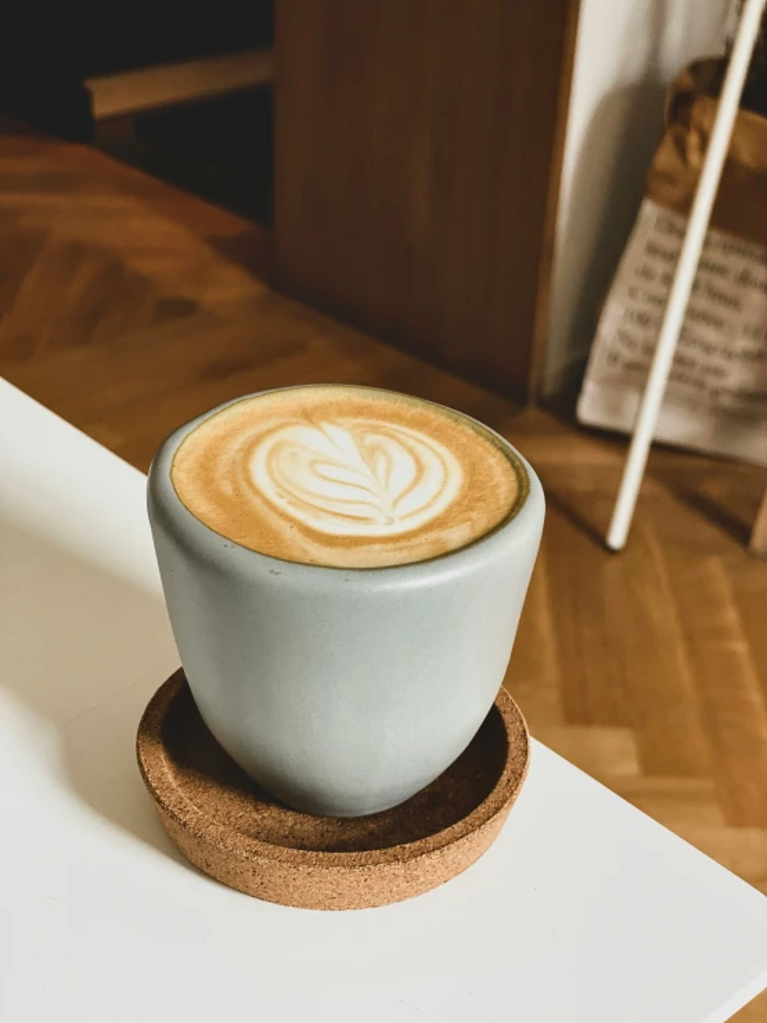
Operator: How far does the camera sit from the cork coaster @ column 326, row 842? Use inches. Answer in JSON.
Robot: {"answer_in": 17.6}
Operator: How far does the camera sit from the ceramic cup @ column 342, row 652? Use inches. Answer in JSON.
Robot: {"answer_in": 15.7}
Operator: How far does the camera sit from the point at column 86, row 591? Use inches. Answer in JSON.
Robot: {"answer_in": 21.7}
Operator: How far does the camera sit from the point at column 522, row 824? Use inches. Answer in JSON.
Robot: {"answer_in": 18.6}
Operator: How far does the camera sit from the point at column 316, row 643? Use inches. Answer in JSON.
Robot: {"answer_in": 15.7}
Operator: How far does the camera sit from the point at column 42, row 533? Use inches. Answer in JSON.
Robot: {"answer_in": 22.8}
